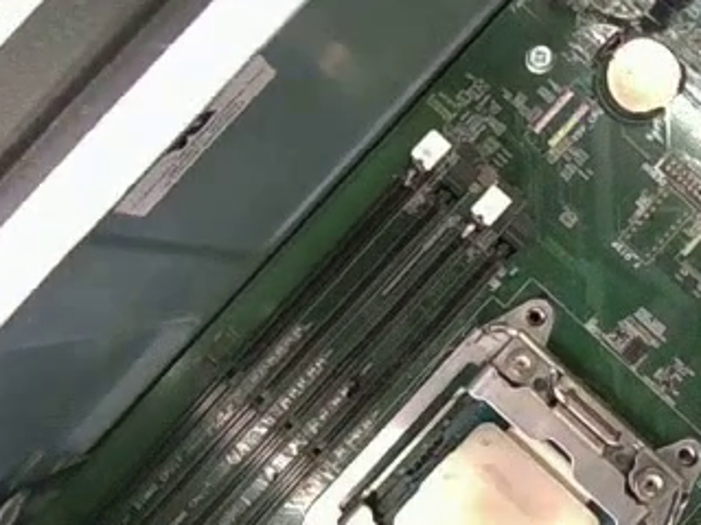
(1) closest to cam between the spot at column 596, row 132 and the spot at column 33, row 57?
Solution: Depth-wise, of the spot at column 596, row 132 and the spot at column 33, row 57, the nearer is the spot at column 33, row 57.
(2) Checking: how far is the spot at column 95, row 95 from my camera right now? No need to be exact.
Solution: The depth at the spot at column 95, row 95 is 9 cm.
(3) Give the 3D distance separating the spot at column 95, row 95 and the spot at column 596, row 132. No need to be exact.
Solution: A straight line from the spot at column 95, row 95 to the spot at column 596, row 132 would be 17 cm long.
